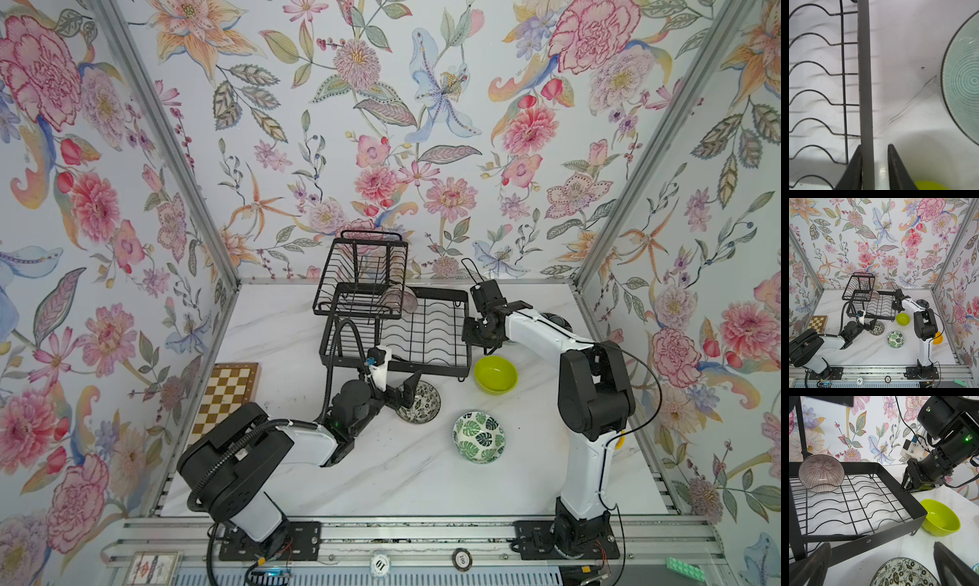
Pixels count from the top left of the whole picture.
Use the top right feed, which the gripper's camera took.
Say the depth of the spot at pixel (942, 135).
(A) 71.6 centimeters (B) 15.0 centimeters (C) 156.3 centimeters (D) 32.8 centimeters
B
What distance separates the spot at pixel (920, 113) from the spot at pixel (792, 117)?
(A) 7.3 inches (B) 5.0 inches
A
